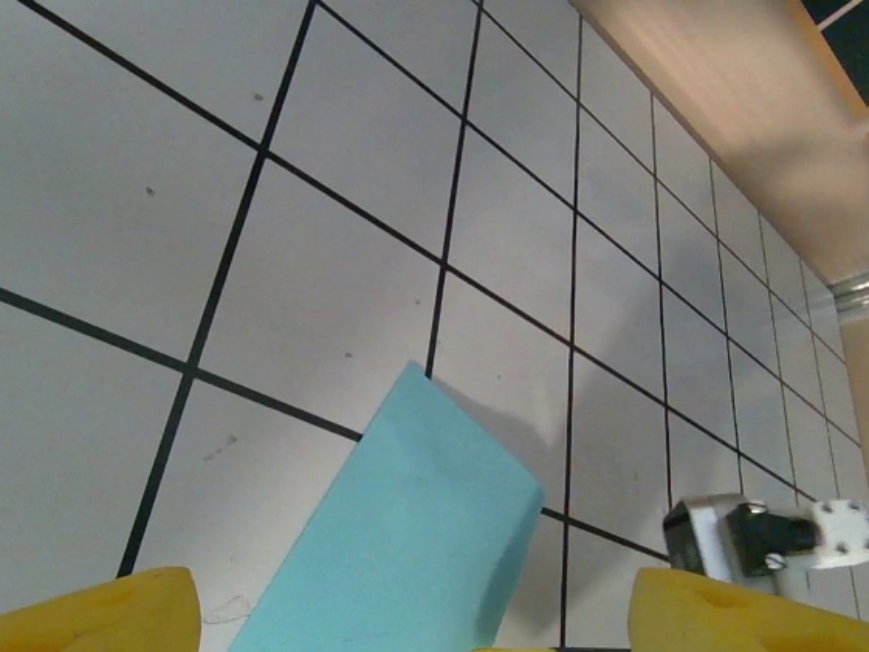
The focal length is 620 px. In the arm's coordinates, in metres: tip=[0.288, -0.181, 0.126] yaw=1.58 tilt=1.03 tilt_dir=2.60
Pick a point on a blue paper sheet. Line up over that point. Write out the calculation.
Blue paper sheet: at (397, 579)
Going straight down, the gripper lands at: (146, 600)
Offset right in the image: about 0.093 m
Offset up in the image: about 0.007 m
Image right, in the arm's axes = (cos(yaw), sin(yaw)) = (cos(1.58), sin(1.58)) = (-0.009, 1.000)
Image up, in the arm's axes = (-sin(yaw), cos(yaw)) = (-1.000, -0.009)
Move = offset right * image right + offset up * image up = 0.093 * (-0.009, 1.000) + 0.007 * (-1.000, -0.009) = (-0.008, 0.093) m
Goal = tip + move = (0.288, -0.181) + (-0.008, 0.093) = (0.280, -0.088) m
Distance to move = sqrt((-0.008)^2 + 0.093^2) = 0.093 m
Lined up before the move (within 0.02 m)? 0.093 >= 0.02, so no
